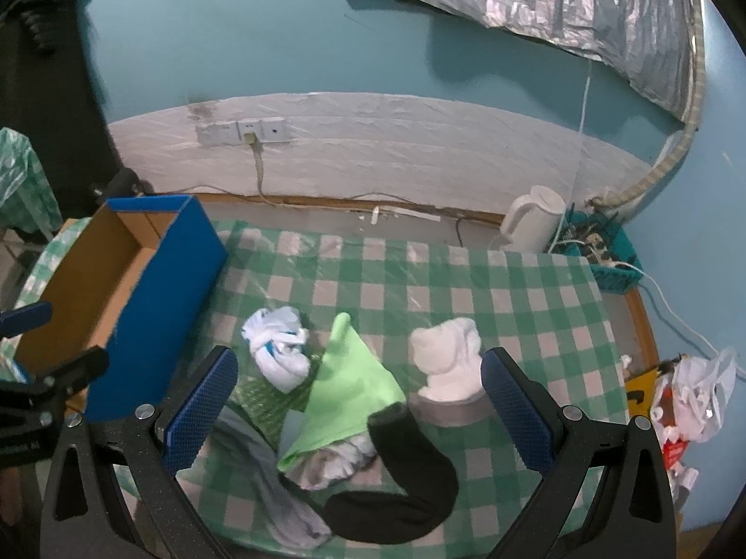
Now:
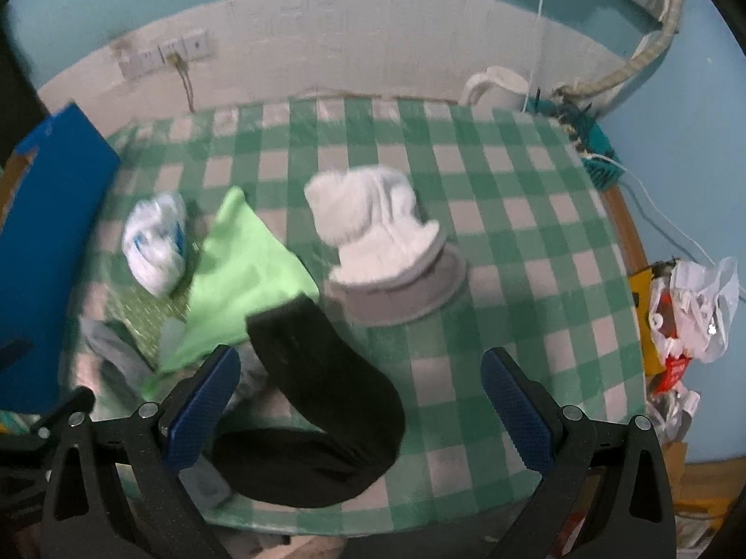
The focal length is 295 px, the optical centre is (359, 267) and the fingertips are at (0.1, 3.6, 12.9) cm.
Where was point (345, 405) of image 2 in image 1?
[425, 476]
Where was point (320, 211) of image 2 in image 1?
[423, 352]
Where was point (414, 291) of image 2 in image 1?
[476, 406]
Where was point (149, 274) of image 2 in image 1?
[281, 376]
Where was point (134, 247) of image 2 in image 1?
[264, 351]
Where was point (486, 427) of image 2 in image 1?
[511, 494]
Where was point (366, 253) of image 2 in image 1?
[449, 382]
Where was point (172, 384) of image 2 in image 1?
[300, 461]
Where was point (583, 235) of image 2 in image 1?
[594, 358]
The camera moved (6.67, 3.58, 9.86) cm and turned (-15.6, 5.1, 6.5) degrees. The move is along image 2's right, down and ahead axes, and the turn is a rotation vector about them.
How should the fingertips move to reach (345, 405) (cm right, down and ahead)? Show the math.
Match in image 1: (425, 476)
Lens distortion: too large to triangulate
Depth ≈ 17.0 cm
Right of the camera ≈ -0.9 cm
Down from the camera ≈ 8.6 cm
Offset = (right, down, depth) − fingertips = (-0.9, 8.6, 17.0) − (0.1, 3.6, 12.9) = (-1.0, 5.0, 4.1) cm
Between the fingers? no
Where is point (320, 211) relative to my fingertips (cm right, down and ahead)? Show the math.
Match in image 1: (423, 352)
Lens distortion: too large to triangulate
Depth ≈ 18.5 cm
Right of the camera = (x − centre x) × depth ÷ focal length = (320 − 359) × 18.5 ÷ 295 = -2.4 cm
Down from the camera = (y − centre y) × depth ÷ focal length = (211 − 267) × 18.5 ÷ 295 = -3.5 cm
Offset = (right, down, depth) − fingertips = (-2.4, -3.5, 18.5) − (0.1, 3.6, 12.9) = (-2.5, -7.1, 5.6) cm
Between the fingers? no
